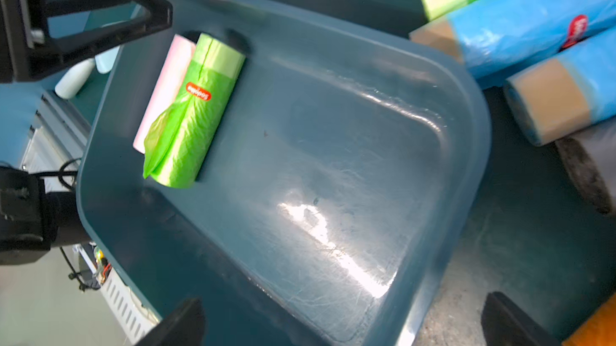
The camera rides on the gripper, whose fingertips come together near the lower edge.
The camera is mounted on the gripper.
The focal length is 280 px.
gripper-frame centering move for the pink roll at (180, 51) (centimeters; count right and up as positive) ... [-17, 5]
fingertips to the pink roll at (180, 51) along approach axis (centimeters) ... 25
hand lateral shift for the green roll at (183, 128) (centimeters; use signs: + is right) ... -15
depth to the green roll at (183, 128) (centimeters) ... 28
